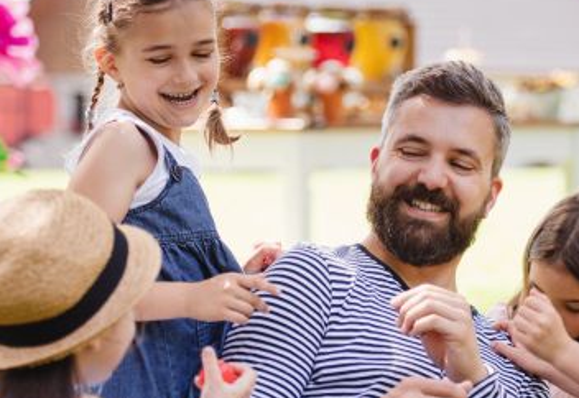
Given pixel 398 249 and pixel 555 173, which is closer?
pixel 398 249

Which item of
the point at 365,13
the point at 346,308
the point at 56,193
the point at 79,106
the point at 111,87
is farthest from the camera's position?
the point at 79,106

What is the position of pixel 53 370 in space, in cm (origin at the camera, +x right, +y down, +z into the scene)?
(-39, 28, 172)

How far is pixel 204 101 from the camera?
2.65 m

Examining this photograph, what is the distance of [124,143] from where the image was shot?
2357mm

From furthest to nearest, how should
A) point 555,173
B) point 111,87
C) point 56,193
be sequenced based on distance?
point 555,173, point 111,87, point 56,193

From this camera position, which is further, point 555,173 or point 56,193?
point 555,173

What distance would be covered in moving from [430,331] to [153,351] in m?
0.64

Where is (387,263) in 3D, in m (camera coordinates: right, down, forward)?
(0.23, 0.15, 2.45)

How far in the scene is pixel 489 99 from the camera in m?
2.49

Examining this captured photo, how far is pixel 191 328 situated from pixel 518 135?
15.0 feet

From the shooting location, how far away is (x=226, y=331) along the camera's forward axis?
7.70 ft

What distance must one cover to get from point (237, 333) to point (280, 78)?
12.3 feet

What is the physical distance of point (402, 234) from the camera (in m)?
2.40

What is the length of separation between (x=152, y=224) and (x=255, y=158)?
11.2 feet

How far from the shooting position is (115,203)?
2.28 m

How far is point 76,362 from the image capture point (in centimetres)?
175

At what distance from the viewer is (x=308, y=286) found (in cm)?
225

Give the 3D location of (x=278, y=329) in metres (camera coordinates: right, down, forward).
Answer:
(-0.02, 0.28, 2.19)

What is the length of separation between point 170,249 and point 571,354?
914mm

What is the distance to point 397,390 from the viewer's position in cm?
190

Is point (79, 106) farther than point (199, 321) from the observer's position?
Yes

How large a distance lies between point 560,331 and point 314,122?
12.3 ft
